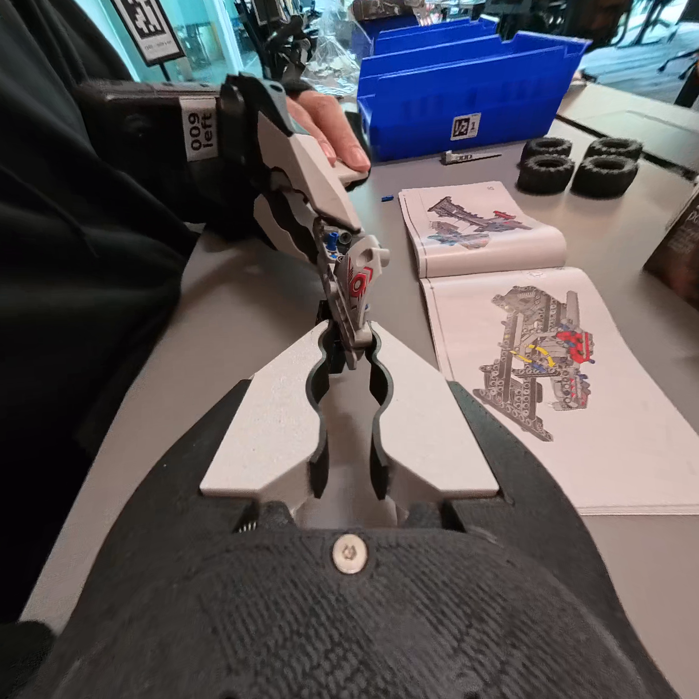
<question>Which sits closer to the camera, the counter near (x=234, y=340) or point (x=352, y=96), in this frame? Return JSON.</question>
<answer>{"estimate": "counter near (x=234, y=340)"}</answer>
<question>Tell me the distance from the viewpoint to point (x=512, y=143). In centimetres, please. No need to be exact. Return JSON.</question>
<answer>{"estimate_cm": 46}</answer>
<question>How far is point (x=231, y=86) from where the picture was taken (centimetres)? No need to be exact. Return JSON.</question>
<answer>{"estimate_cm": 19}</answer>
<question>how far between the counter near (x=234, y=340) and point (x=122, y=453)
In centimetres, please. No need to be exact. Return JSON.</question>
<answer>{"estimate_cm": 11}</answer>
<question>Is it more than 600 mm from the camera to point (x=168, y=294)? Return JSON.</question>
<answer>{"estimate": false}</answer>
